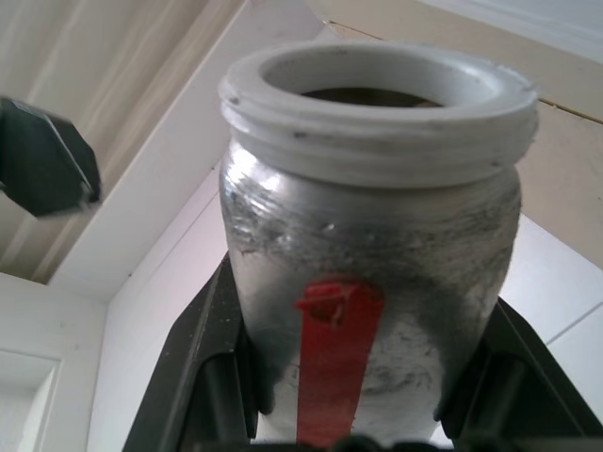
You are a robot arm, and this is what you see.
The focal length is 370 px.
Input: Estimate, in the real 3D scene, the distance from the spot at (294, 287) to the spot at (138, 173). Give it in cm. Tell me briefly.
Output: Roughly 95.3 centimetres in a straight line.
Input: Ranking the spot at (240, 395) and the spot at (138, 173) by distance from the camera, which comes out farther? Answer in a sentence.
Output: I think the spot at (138, 173).
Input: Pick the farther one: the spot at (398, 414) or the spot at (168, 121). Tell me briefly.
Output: Farther: the spot at (168, 121)
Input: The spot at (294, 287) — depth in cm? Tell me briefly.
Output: Somewhere near 5.5 centimetres.
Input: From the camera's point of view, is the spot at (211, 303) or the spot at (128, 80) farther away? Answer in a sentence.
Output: The farther one is the spot at (128, 80).
